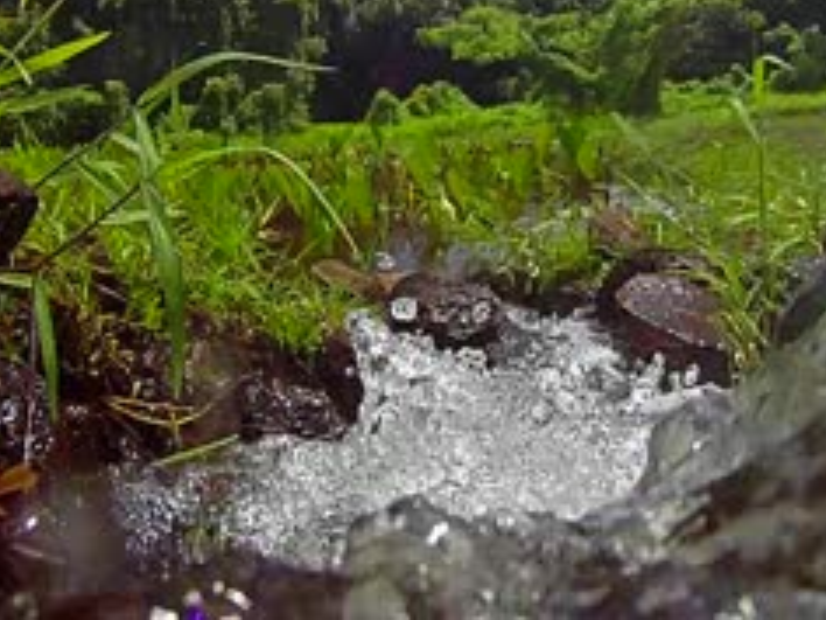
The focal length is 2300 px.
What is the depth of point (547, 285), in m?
2.23
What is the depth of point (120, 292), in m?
1.46
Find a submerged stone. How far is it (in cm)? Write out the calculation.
Position in the image: (666, 317)
Edge pixels: (614, 267), (729, 373)
Apparent span = √((729 − 614)² + (373 − 267)²) = 156 px
Actual span ≈ 13.4 cm
Distance = focal length × actual span / apparent span = 2300 × 13.4 / 156 = 197.6 cm
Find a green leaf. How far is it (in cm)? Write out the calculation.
Position in the image: (201, 68)
Edge pixels: (138, 99), (327, 68)
Apparent span = √((327 − 138)² + (99 − 68)²) = 192 px
Actual span ≈ 11.6 cm
Distance = focal length × actual span / apparent span = 2300 × 11.6 / 192 = 139.0 cm
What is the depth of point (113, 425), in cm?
138.3
